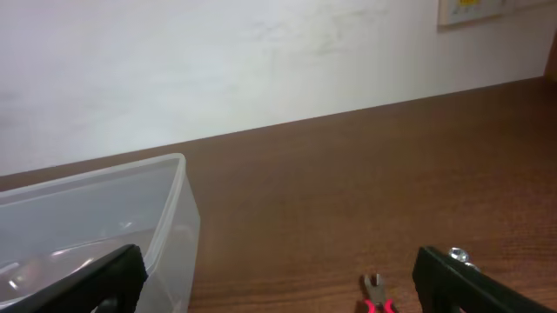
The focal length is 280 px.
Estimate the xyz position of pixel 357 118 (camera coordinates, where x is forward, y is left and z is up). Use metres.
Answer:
(0.567, -0.163, 0.074)

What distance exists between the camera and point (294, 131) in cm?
56.8

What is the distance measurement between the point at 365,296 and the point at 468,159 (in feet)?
0.861

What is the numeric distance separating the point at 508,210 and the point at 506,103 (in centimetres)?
30.3

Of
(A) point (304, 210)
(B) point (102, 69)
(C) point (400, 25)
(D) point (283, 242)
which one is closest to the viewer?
(D) point (283, 242)

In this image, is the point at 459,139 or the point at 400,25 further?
the point at 400,25

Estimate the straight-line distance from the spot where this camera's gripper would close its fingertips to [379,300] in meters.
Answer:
0.197

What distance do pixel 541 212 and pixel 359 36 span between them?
0.386 metres

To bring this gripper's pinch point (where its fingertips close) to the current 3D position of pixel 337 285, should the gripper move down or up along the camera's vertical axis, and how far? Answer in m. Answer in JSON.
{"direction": "down", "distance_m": 0.088}

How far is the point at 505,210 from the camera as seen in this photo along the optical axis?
11.94 inches

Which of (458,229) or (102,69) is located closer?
(458,229)

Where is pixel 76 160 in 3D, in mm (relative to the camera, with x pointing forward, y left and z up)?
(657, 469, -12)

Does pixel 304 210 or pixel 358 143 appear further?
pixel 358 143

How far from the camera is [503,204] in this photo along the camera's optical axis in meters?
0.311

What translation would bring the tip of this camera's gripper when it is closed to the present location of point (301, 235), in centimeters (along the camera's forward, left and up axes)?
(23.2, -3.0, -5.8)

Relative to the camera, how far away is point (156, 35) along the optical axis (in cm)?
52.6

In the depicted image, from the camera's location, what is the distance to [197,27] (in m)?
0.519

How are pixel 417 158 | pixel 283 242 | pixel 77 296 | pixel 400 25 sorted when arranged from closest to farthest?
pixel 77 296, pixel 283 242, pixel 417 158, pixel 400 25

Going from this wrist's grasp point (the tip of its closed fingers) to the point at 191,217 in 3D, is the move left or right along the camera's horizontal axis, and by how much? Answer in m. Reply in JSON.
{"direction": "left", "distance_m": 0.099}

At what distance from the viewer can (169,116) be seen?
0.608 m

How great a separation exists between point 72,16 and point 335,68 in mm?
497

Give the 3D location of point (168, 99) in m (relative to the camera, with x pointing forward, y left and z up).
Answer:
(0.589, 0.225, 0.117)

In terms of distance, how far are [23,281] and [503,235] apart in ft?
1.792

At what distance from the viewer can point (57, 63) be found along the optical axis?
55.1cm

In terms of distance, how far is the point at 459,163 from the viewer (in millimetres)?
388

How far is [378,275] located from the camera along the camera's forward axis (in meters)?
0.265

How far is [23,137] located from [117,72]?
0.942 feet
